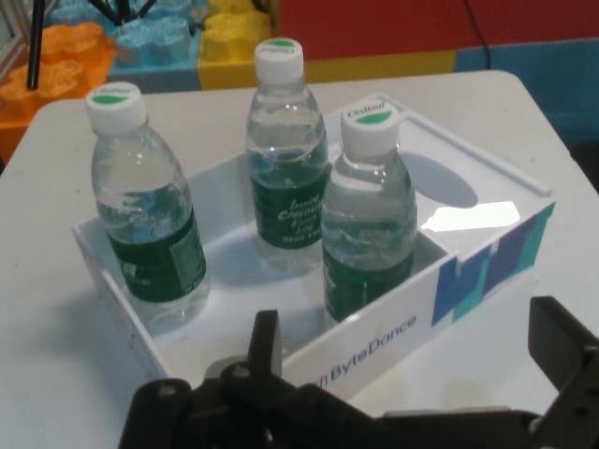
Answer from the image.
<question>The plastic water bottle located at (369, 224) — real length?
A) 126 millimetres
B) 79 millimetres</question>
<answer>A</answer>
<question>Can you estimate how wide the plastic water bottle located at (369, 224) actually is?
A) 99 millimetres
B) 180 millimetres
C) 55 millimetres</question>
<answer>C</answer>
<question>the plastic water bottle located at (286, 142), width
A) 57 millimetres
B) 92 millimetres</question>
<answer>A</answer>
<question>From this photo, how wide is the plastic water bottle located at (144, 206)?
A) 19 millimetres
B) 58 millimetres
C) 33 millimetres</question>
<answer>B</answer>
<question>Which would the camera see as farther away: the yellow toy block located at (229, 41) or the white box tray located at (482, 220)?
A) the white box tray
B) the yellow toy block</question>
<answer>B</answer>
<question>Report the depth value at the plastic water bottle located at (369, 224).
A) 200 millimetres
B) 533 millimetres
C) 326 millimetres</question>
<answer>C</answer>
